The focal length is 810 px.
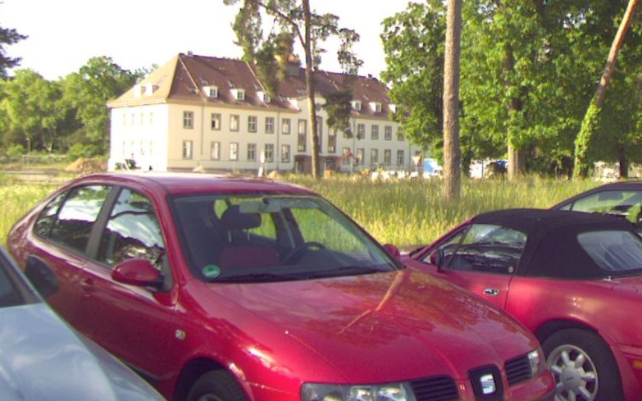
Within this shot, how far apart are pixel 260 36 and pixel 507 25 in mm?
19392

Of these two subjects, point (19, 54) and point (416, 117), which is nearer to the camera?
point (19, 54)

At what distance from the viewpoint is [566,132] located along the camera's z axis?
47.9 m

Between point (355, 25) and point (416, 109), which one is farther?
point (416, 109)

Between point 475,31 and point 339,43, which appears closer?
point 475,31

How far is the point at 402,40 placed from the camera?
236ft

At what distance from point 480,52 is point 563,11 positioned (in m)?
5.28

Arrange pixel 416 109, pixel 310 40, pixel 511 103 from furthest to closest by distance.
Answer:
pixel 416 109
pixel 310 40
pixel 511 103

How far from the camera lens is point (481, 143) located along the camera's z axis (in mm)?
71608

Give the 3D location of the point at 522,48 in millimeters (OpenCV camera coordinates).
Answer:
(11293, -8115, 44499)

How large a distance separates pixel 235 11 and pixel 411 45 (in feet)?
89.5

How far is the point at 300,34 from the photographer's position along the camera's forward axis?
5595cm

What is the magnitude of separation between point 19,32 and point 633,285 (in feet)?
152

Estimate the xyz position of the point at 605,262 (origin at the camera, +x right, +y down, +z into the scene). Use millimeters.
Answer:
(1856, 392, 5204)

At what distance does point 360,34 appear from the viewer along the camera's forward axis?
5702 centimetres

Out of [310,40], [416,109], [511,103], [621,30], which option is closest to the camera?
[621,30]

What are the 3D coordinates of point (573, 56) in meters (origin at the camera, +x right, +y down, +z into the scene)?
(14.92, -8.17, 46.95)

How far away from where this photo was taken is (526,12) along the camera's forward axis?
156 feet

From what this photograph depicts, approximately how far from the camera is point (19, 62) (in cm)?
4510

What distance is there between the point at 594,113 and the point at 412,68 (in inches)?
1260

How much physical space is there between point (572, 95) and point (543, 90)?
2442 mm

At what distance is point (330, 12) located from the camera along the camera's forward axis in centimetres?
5708

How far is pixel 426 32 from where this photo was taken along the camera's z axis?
240ft
